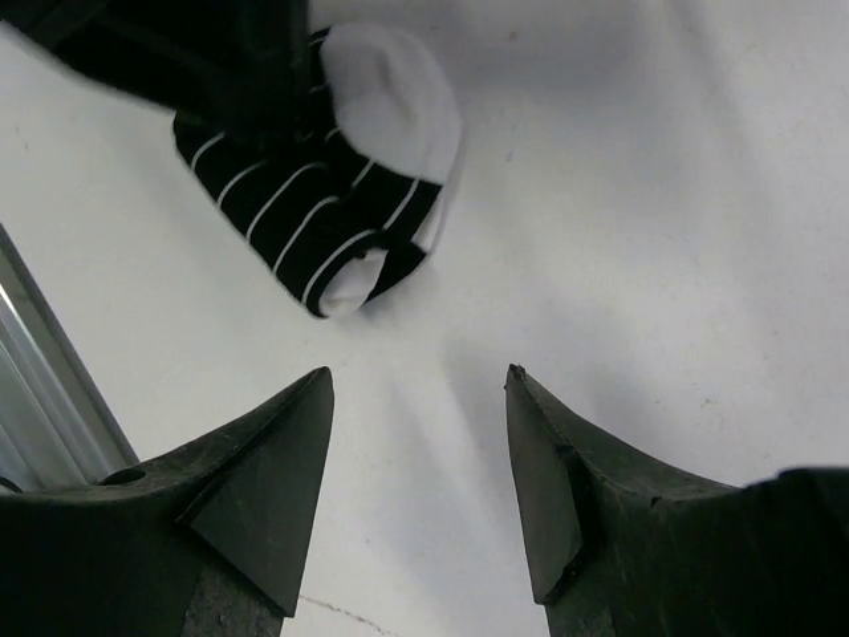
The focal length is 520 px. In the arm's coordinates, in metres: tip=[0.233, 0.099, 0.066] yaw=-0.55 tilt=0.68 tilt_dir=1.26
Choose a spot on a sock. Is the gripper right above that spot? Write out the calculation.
Sock: pixel (340, 211)
Spot straight below the gripper: (452, 330)
Offset right in the image ≈ -0.034 m
Offset up in the image ≈ 0.046 m
Image right, in the arm's axes = (cos(yaw), sin(yaw)) = (cos(-0.55), sin(-0.55)) = (0.853, -0.523)
Image up, in the arm's axes = (-sin(yaw), cos(yaw)) = (0.523, 0.853)
Move = offset right × image right + offset up × image up = -0.034 × (0.853, -0.523) + 0.046 × (0.523, 0.853) = (-0.005, 0.057) m
Target = tip + move = (0.233, 0.099) + (-0.005, 0.057) = (0.228, 0.156) m
Distance to move = √((-0.005)² + 0.057²) = 0.057 m
Lined up (within 0.02 m)? 0.057 ≥ 0.02, so no
